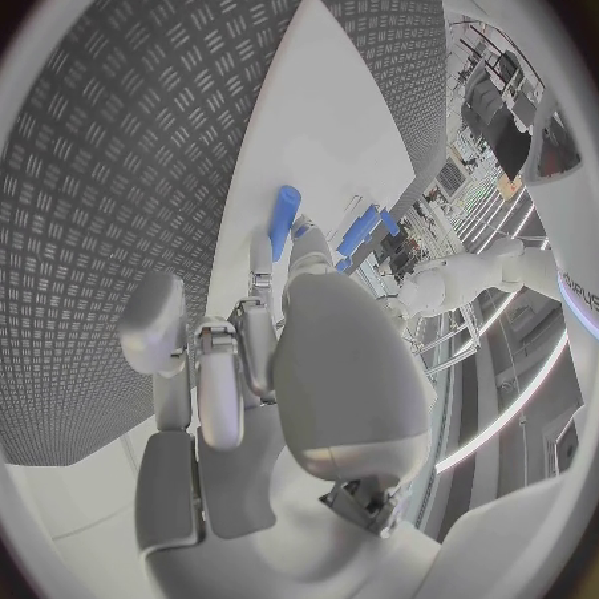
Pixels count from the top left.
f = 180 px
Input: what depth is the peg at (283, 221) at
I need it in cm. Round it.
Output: 11 cm.
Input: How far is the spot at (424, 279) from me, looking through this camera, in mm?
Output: 372 mm.
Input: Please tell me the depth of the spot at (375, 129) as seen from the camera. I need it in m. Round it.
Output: 0.11 m.
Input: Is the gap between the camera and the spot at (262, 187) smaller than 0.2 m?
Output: Yes.
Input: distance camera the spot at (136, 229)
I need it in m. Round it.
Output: 0.06 m.
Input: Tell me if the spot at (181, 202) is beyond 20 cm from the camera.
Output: No.
